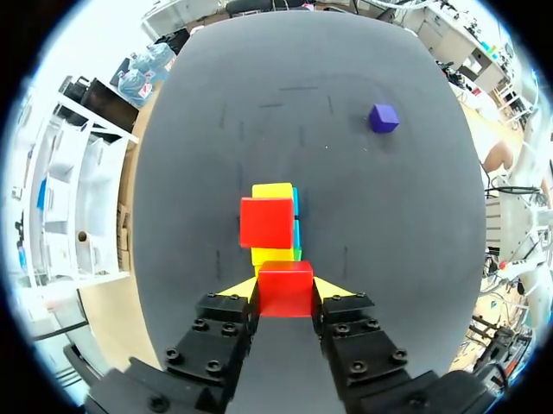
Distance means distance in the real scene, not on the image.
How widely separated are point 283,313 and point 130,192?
61.39 inches

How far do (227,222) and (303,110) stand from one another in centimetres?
18.8

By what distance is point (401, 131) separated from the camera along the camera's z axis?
0.219m

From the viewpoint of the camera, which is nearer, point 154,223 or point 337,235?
point 337,235

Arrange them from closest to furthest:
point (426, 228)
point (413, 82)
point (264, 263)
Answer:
point (264, 263)
point (426, 228)
point (413, 82)

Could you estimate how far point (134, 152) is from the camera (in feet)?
3.544

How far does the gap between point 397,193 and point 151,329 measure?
0.481 m

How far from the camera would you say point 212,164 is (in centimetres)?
23.7

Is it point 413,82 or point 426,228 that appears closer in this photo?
point 426,228

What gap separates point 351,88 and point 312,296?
11.67 inches

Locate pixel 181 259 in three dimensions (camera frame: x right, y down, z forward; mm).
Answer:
(-150, 71, 229)

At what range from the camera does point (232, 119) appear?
241 millimetres

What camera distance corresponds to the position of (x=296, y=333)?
20.8cm

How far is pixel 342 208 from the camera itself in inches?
8.57

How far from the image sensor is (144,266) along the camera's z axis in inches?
9.16

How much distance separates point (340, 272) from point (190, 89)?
1.320 feet

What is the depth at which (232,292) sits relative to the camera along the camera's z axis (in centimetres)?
8.3

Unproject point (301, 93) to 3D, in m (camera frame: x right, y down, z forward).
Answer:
(0.026, -0.180, 0.236)

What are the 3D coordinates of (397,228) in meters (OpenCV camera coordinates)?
(0.150, 0.024, 0.209)

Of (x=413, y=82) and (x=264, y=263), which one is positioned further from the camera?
(x=413, y=82)

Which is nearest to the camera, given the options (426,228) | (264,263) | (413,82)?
(264,263)

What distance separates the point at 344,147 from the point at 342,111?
62 millimetres

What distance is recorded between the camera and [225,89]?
0.249m
